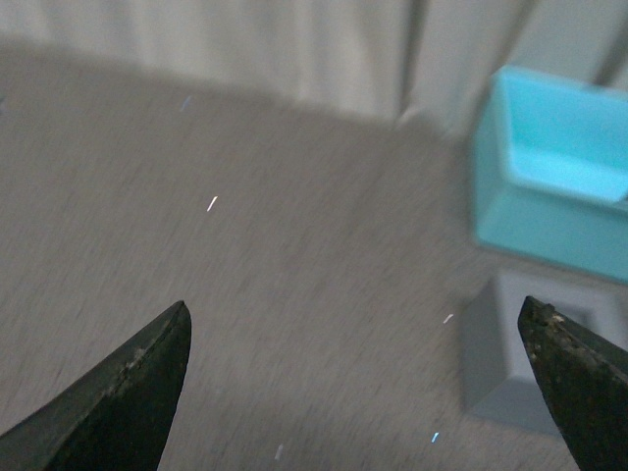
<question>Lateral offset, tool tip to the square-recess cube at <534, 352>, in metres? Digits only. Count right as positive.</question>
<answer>0.044</answer>
